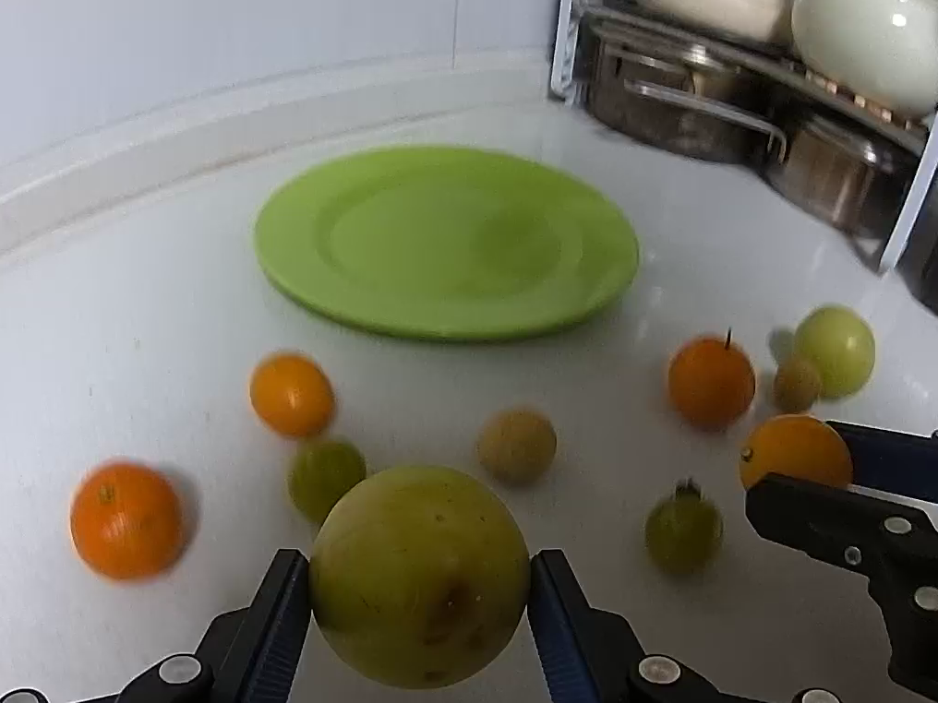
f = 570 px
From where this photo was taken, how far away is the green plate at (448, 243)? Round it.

0.32 metres

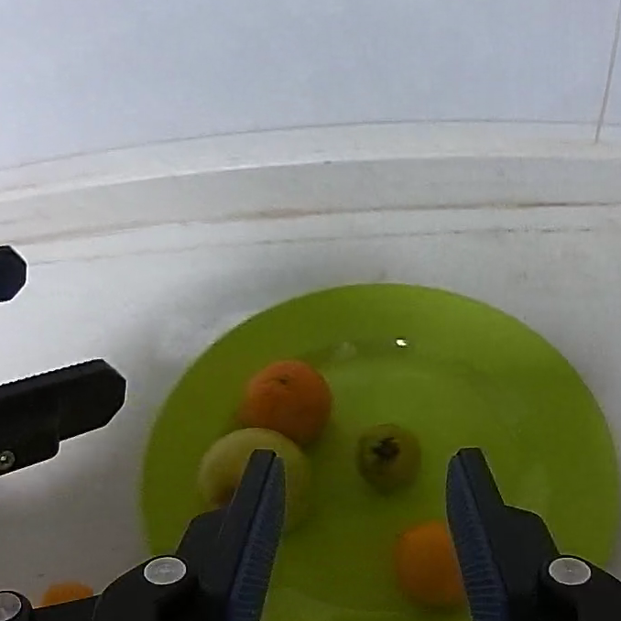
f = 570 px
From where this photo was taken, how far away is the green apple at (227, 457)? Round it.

0.21 metres

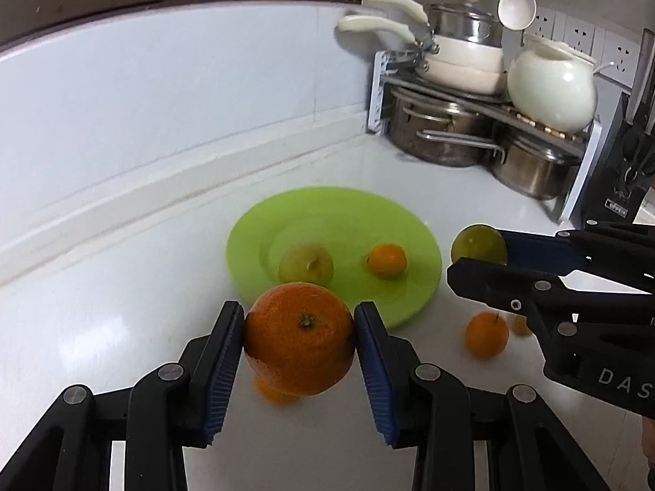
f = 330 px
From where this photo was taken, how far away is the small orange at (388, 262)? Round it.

0.30 metres

